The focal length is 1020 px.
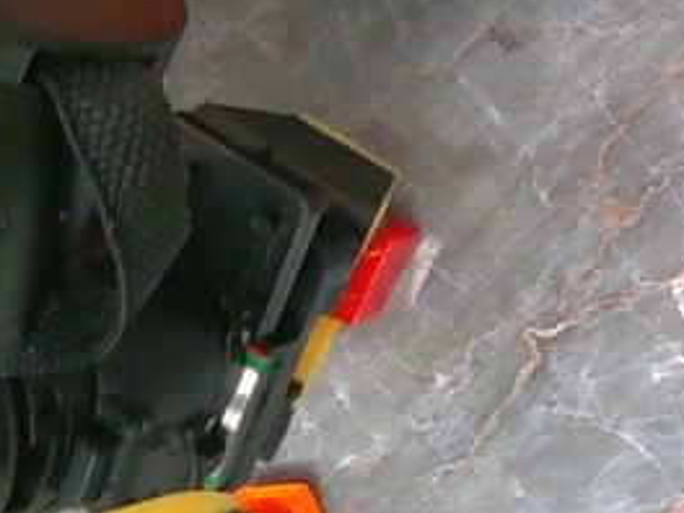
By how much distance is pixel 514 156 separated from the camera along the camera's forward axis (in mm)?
306

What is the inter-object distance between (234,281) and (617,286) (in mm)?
120

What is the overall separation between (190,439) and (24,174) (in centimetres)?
11.1

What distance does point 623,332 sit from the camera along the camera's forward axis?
292 millimetres

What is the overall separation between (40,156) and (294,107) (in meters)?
0.210

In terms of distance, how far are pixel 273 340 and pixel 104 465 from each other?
47mm

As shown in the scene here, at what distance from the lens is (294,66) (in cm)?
34.4

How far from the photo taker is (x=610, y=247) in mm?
293

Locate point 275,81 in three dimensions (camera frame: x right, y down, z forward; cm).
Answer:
(-2.2, -6.0, 34.8)

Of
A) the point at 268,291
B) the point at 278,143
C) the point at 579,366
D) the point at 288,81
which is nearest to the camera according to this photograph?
the point at 268,291

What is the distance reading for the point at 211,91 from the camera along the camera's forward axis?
36.2cm

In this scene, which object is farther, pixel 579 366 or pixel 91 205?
pixel 579 366

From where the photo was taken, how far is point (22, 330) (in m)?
0.161

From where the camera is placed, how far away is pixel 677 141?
0.921ft

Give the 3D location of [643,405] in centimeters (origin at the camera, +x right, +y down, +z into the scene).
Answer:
(8.8, 4.4, 29.1)

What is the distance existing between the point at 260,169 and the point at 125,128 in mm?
79

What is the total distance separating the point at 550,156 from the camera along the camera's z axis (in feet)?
0.985

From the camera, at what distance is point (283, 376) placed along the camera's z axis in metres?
0.247

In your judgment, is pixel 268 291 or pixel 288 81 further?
pixel 288 81

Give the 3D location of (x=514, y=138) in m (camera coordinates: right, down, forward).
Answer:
(0.053, -0.036, 0.306)

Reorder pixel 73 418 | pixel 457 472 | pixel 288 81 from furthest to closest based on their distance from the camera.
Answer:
pixel 288 81 → pixel 457 472 → pixel 73 418

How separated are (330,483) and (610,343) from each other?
10.7 cm

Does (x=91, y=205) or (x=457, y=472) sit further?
(x=457, y=472)
